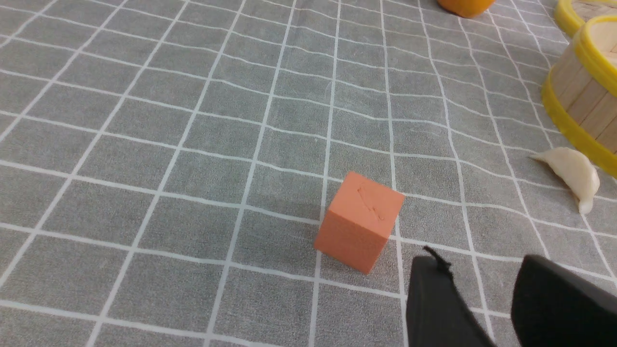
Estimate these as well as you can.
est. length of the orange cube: 4.9 centimetres.
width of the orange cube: 3.4 centimetres.
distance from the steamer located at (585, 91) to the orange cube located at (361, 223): 28.1 centimetres.
